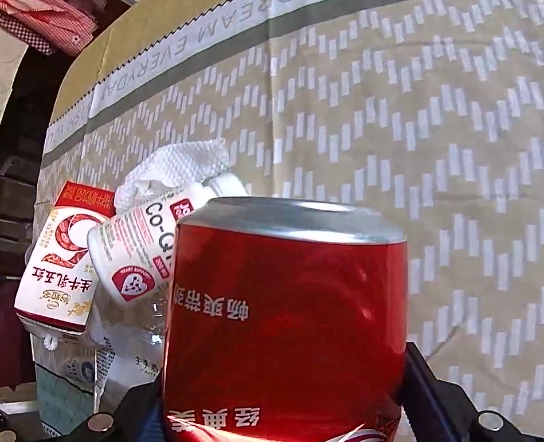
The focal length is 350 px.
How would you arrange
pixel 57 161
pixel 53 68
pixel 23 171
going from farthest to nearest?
pixel 23 171
pixel 53 68
pixel 57 161

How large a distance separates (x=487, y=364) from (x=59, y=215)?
26.7 centimetres

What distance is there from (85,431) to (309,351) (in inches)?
2.34

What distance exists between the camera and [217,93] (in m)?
0.240

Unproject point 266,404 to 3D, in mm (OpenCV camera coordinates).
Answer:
(-2, 44, 78)

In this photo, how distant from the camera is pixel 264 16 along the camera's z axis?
9.11 inches

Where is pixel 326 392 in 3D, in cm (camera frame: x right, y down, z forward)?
(1.3, 4.2, 7.8)

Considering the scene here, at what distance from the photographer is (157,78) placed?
290 millimetres

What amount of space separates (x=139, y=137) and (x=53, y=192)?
0.652 feet

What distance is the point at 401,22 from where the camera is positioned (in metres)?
0.172

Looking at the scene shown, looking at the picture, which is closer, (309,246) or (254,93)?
(309,246)

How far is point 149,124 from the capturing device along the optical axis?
28.0 cm

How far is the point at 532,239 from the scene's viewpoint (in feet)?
0.395

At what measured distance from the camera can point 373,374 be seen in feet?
0.270

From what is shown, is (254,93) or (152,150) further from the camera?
(152,150)

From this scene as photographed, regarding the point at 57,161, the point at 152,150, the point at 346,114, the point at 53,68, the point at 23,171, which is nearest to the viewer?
the point at 346,114

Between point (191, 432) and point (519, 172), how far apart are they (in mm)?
161

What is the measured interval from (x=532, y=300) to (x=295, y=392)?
0.364ft

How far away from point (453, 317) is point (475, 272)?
0.072ft

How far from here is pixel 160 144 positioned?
26.4 cm

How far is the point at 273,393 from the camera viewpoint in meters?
0.078

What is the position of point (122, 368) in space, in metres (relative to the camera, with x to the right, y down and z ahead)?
(-0.096, 0.090, 0.196)

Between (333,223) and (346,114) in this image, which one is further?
(346,114)
